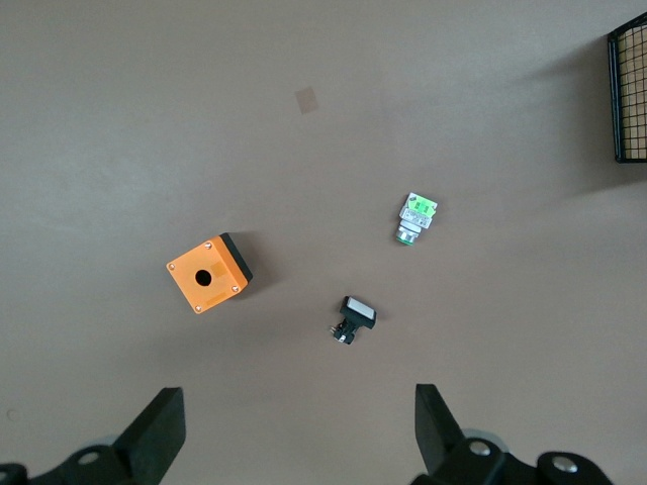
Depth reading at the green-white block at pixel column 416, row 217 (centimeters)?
~50.2 centimeters
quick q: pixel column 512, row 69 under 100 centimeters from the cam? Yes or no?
yes
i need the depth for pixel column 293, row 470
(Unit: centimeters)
~62.2 centimeters
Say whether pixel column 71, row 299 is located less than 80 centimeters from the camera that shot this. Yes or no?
yes
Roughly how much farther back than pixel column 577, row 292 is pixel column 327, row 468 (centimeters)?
~8.4 centimeters
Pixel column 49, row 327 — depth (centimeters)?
~59.9 centimeters
